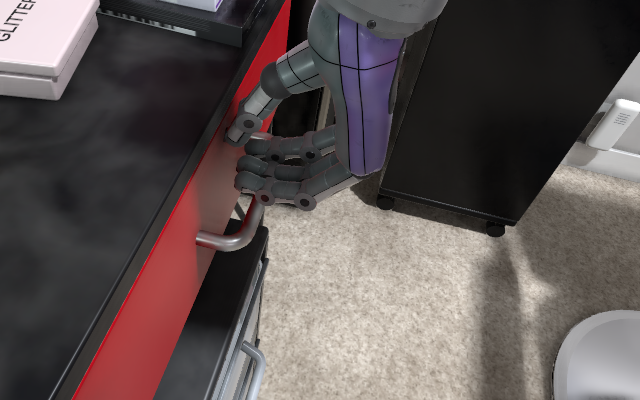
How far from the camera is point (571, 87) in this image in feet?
3.129

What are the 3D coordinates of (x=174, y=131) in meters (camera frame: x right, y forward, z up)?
(-0.081, 0.278, 0.038)

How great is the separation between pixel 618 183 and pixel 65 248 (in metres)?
1.688

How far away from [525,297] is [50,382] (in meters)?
1.207

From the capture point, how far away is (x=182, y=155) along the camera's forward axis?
26.7 centimetres

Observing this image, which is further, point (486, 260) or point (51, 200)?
point (486, 260)

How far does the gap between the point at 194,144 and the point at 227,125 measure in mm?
70

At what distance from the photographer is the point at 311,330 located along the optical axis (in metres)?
1.078

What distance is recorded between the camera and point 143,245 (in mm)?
232

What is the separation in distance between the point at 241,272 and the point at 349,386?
0.644 m

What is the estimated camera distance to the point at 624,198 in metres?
1.504

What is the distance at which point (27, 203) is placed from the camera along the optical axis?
233 mm

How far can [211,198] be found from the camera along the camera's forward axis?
0.346 metres

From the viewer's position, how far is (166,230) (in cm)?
26.6

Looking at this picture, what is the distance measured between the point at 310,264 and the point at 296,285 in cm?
6.9

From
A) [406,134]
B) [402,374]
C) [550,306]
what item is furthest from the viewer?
[550,306]

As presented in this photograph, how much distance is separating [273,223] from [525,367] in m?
0.668

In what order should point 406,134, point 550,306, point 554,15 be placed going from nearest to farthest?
point 554,15
point 406,134
point 550,306

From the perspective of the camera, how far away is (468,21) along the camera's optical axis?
2.954 feet

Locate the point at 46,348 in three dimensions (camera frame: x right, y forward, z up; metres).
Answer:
(-0.105, 0.191, -0.057)

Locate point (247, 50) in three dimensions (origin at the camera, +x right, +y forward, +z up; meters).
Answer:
(-0.050, 0.340, 0.102)

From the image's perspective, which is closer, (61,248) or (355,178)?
(61,248)

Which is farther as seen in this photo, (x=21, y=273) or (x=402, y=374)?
(x=402, y=374)
